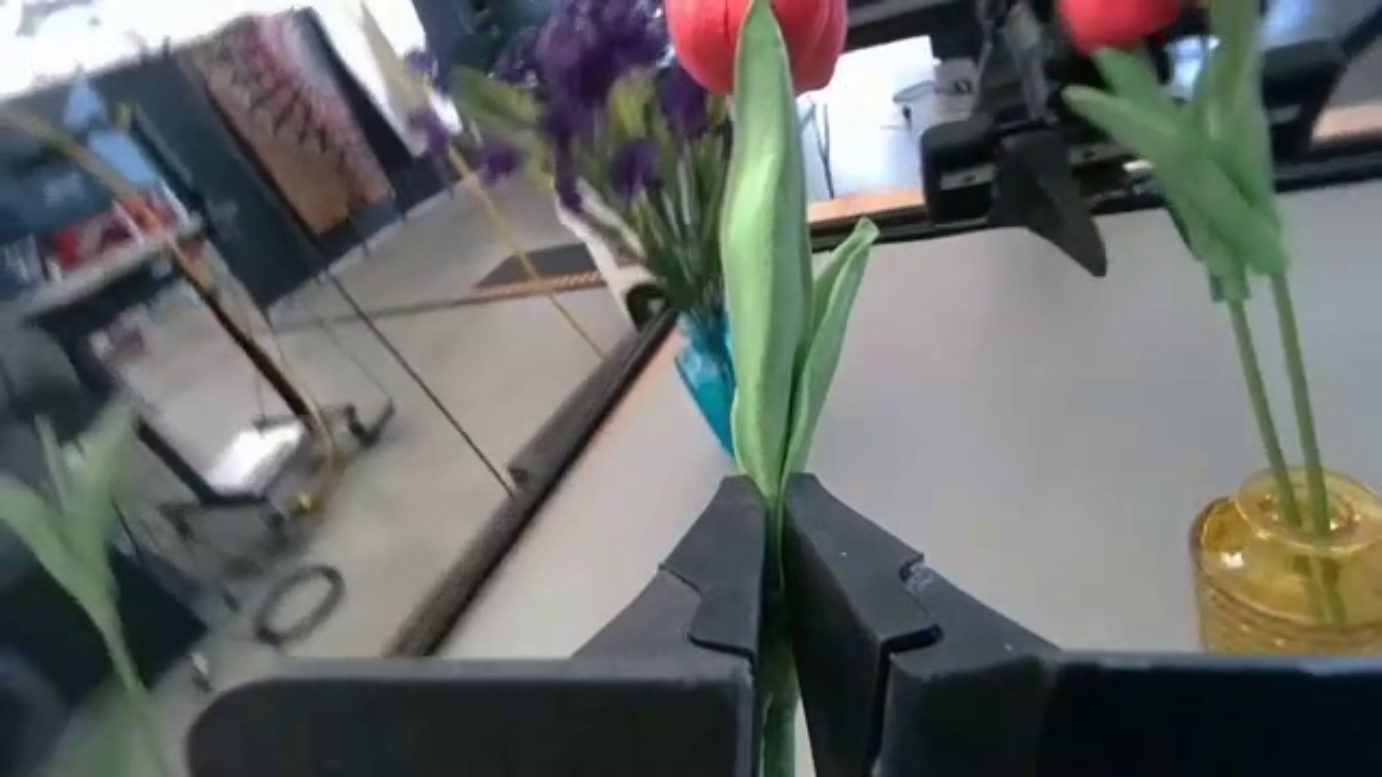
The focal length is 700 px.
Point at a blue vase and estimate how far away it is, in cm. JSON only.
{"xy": [707, 376], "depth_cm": 51.5}
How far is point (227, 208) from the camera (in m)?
2.413
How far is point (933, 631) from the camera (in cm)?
6.1
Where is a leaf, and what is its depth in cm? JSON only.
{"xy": [765, 257], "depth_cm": 10.6}
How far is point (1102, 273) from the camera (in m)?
0.336
